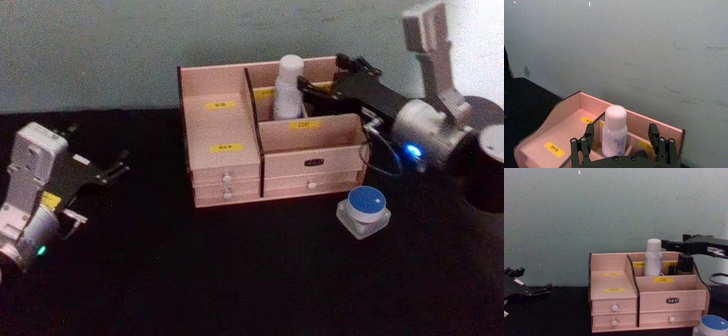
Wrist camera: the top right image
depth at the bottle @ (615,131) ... 22cm
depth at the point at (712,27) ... 24cm
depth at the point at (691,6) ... 25cm
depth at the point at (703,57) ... 26cm
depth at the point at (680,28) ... 27cm
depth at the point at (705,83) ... 28cm
